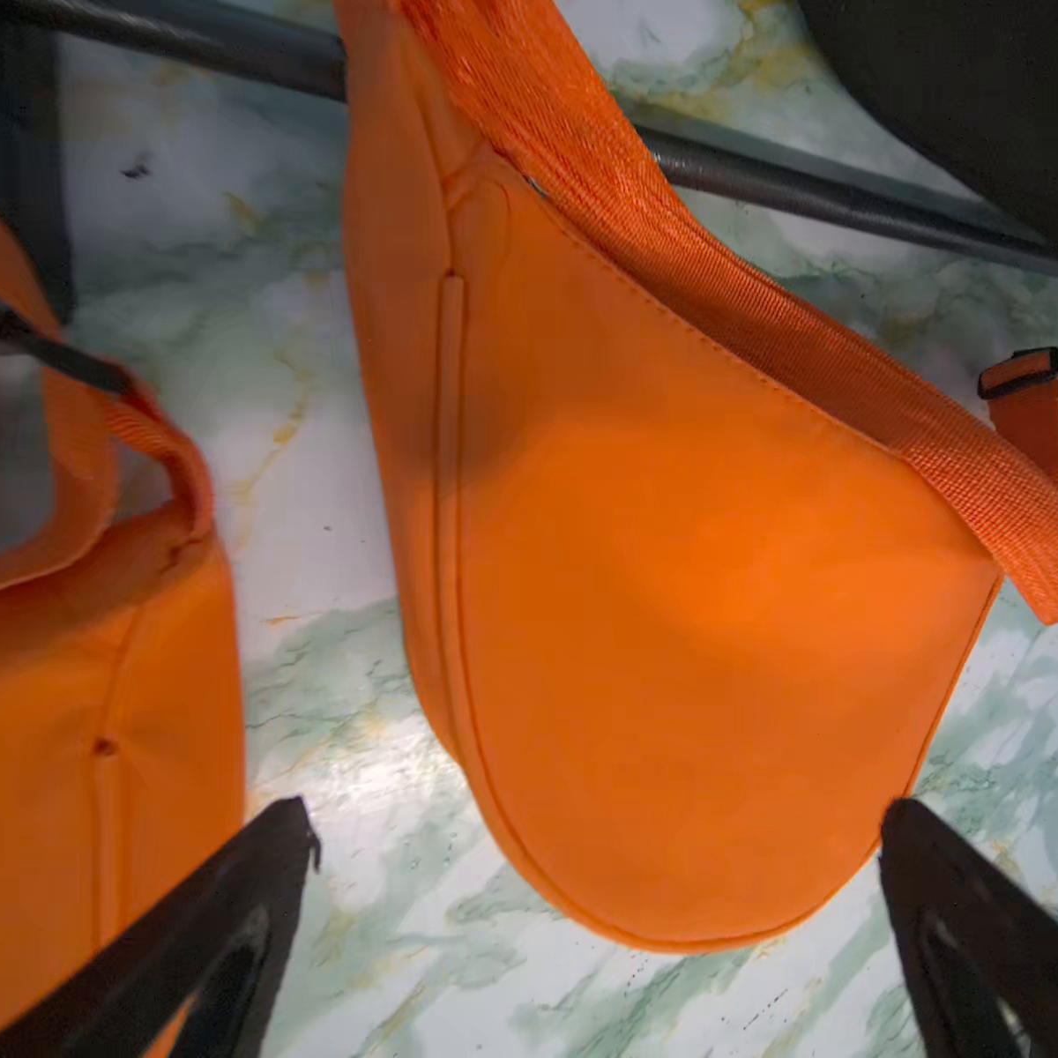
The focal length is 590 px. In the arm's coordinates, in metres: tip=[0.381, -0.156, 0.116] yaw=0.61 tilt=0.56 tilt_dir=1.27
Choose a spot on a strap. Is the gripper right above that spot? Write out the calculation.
Strap: at (529, 90)
Spot straight below the gripper: (480, 684)
Offset right in the image ~ 0.018 m
Offset up in the image ~ 0.136 m
Image right, in the arm's axes = (cos(yaw), sin(yaw)) = (cos(0.61), sin(0.61)) = (0.820, 0.573)
Image up, in the arm's axes = (-sin(yaw), cos(yaw)) = (-0.573, 0.820)
Move = offset right * image right + offset up * image up = 0.018 * (0.820, 0.573) + 0.136 * (-0.573, 0.820) = (-0.063, 0.122) m
Goal = tip + move = (0.381, -0.156) + (-0.063, 0.122) = (0.318, -0.034) m
Length of the move = sqrt((-0.063)**2 + 0.122**2) = 0.137 m
Lined up (within 0.02 m)? 0.137 >= 0.02, so no
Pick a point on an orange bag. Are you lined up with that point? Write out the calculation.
Orange bag: at (711, 531)
Spot straight below the gripper: (480, 684)
Offset right in the image ~ 0.066 m
Offset up in the image ~ 0.031 m
Image right, in the arm's axes = (cos(yaw), sin(yaw)) = (cos(0.61), sin(0.61)) = (0.820, 0.573)
Image up, in the arm's axes = (-sin(yaw), cos(yaw)) = (-0.573, 0.820)
Move = offset right * image right + offset up * image up = 0.066 * (0.820, 0.573) + 0.031 * (-0.573, 0.820) = (0.036, 0.063) m
Goal = tip + move = (0.381, -0.156) + (0.036, 0.063) = (0.417, -0.093) m
Length of the move = sqrt(0.036**2 + 0.063**2) = 0.073 m
Lined up (within 0.02 m)? 0.073 >= 0.02, so no
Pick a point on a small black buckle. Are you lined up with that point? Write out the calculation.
Small black buckle: at (1040, 376)
Spot straight below the gripper: (480, 684)
Offset right in the image ~ 0.261 m
Offset up in the image ~ 0.075 m
Image right, in the arm's axes = (cos(yaw), sin(yaw)) = (cos(0.61), sin(0.61)) = (0.820, 0.573)
Image up, in the arm's axes = (-sin(yaw), cos(yaw)) = (-0.573, 0.820)
Move = offset right * image right + offset up * image up = 0.261 * (0.820, 0.573) + 0.075 * (-0.573, 0.820) = (0.171, 0.211) m
Goal = tip + move = (0.381, -0.156) + (0.171, 0.211) = (0.552, 0.055) m
Length of the move = sqrt(0.171**2 + 0.211**2) = 0.272 m
Lined up (within 0.02 m)? 0.272 >= 0.02, so no
